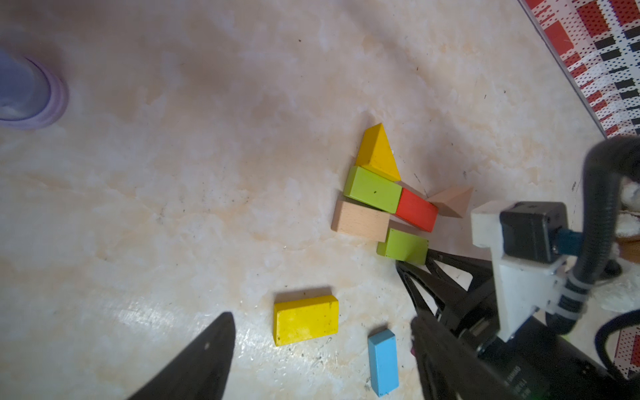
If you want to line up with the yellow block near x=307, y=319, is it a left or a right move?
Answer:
left
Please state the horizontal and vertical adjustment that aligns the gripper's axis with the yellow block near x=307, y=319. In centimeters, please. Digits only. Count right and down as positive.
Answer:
(-1.4, 9.6)
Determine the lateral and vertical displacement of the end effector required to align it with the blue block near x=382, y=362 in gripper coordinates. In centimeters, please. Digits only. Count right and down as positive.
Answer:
(6.4, 16.9)
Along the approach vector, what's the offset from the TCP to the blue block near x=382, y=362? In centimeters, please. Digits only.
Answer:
7.9
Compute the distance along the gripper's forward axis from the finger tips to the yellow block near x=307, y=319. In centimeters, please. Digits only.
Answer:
7.4
